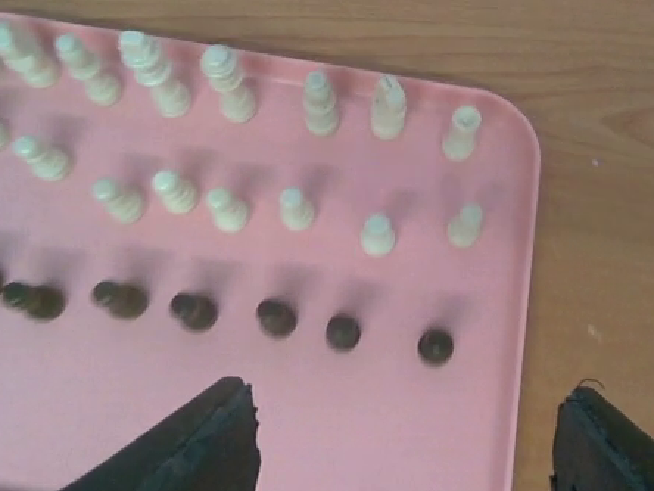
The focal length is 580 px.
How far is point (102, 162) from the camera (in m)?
0.28
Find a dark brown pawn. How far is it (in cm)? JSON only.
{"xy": [41, 301], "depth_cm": 24.2}
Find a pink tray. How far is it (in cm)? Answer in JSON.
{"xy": [389, 448], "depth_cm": 24.2}
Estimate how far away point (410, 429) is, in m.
0.24
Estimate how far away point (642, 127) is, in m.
0.30
